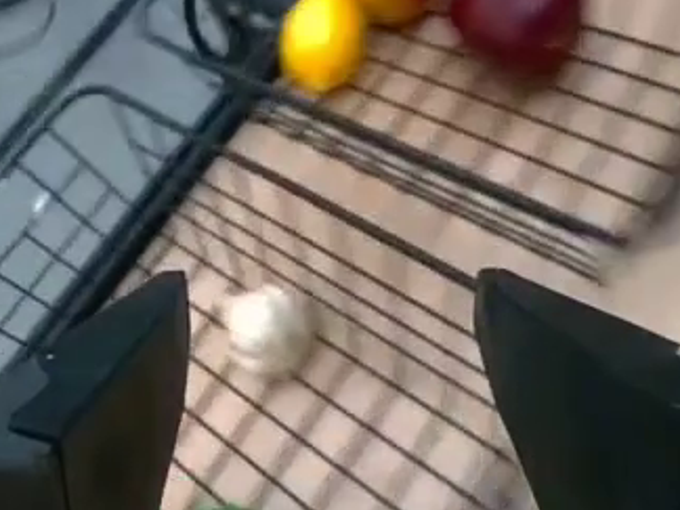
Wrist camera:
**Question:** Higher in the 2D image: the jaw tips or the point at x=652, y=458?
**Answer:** The jaw tips.

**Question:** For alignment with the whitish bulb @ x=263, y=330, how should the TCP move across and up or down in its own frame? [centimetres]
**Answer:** Left: 1.3cm, down: 13.0cm.

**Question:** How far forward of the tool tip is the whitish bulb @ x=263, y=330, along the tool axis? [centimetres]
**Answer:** 20.8cm.

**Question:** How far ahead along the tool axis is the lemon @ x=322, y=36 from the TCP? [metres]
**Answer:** 0.333m.

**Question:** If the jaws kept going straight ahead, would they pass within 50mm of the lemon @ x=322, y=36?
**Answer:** Yes.

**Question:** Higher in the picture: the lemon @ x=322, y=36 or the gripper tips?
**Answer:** The lemon @ x=322, y=36.

